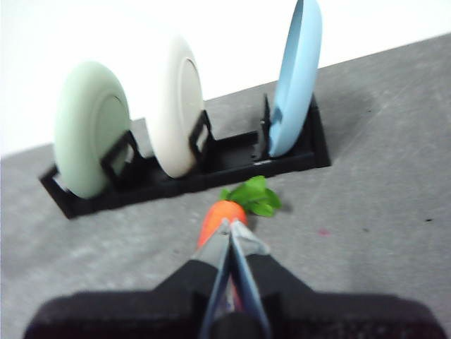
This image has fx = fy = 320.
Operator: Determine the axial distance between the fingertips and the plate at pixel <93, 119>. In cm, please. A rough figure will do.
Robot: 29 centimeters
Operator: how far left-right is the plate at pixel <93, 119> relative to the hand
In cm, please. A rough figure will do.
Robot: Left by 18 centimeters
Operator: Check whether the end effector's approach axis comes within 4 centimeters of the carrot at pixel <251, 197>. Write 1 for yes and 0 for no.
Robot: 0
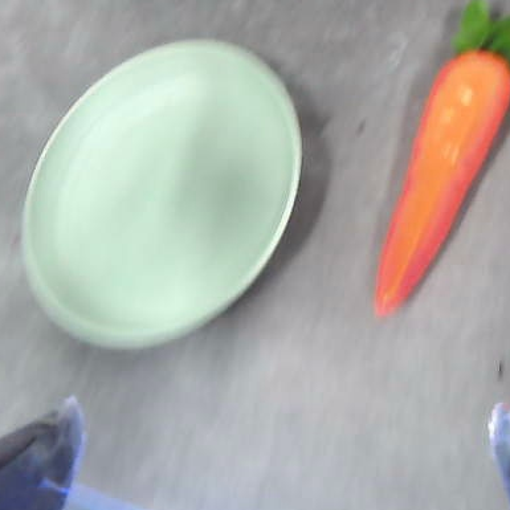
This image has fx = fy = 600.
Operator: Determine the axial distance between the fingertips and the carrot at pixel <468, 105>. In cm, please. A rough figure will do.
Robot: 21 centimeters
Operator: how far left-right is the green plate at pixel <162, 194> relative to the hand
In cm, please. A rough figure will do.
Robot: Left by 9 centimeters
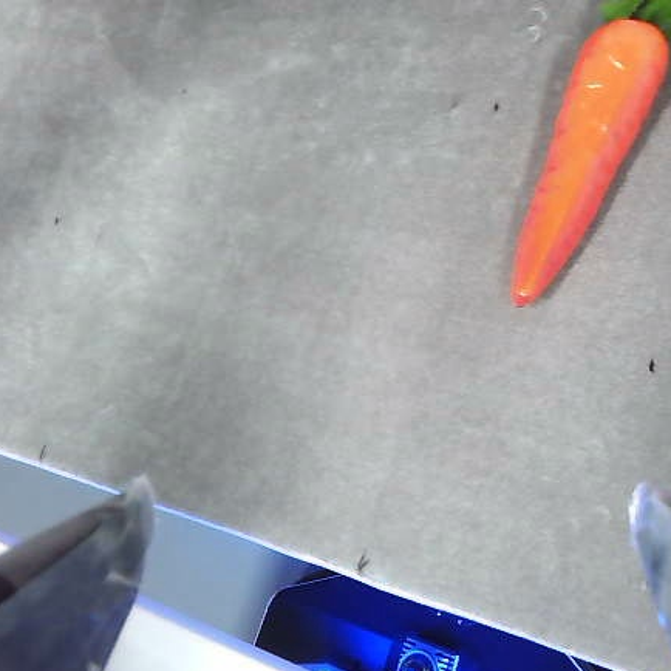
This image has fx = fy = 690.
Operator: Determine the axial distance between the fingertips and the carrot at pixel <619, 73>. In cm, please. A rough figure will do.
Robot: 23 centimeters
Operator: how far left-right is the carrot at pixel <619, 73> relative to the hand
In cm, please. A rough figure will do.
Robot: Right by 10 centimeters
